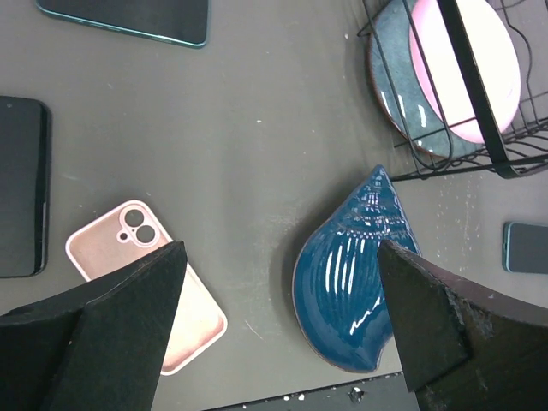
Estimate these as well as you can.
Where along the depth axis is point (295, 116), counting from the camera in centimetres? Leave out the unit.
36.9
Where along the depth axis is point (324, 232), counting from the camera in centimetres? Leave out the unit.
33.8
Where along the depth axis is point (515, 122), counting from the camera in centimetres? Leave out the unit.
48.9
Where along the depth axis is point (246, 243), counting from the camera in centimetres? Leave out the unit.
34.0
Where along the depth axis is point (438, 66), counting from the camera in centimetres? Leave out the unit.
35.6
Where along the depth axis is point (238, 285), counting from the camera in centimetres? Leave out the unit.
33.5
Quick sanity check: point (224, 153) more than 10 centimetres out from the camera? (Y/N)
Y
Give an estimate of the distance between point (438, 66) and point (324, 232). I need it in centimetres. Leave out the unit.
21.8
